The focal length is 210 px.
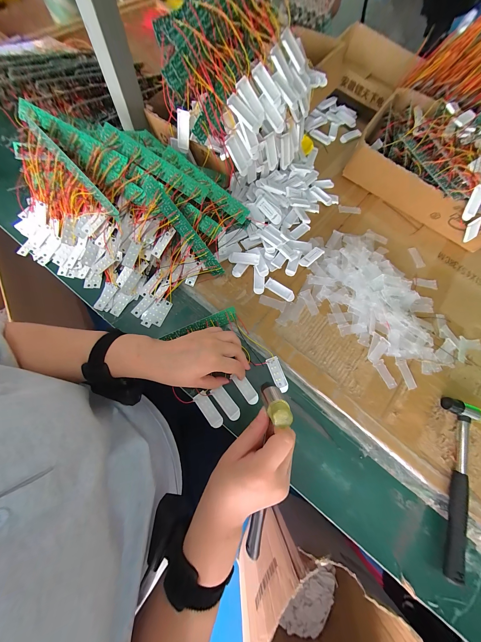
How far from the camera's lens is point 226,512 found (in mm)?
216

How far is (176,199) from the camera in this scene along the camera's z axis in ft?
1.113

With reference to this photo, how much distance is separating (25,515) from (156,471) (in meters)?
0.194

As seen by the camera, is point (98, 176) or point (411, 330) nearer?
point (98, 176)

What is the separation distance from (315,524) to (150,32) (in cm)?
170.4

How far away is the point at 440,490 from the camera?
1.047 feet

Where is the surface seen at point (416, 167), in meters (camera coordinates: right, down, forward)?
(0.352, -0.306, 0.421)

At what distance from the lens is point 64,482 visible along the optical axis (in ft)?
0.565

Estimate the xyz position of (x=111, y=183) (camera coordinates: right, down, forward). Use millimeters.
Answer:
(-204, -216, 332)

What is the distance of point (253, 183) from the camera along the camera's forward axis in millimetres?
438

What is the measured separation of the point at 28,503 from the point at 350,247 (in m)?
0.536

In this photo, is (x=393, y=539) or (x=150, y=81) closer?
(x=393, y=539)

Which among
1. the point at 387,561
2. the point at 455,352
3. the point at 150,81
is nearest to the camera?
the point at 387,561

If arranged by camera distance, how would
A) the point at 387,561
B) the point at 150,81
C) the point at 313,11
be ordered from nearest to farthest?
the point at 387,561
the point at 150,81
the point at 313,11

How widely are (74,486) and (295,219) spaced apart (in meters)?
0.505

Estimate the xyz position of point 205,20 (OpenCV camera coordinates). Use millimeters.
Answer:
(-49, -413, 290)

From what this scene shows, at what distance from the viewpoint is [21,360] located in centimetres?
26.1

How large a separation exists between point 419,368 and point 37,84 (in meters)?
0.885

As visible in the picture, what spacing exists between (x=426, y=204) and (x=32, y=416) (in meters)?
0.715

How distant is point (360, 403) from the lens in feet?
1.137

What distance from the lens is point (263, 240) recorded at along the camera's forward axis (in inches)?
16.09

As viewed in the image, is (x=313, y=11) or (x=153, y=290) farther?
(x=313, y=11)

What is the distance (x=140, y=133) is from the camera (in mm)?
327
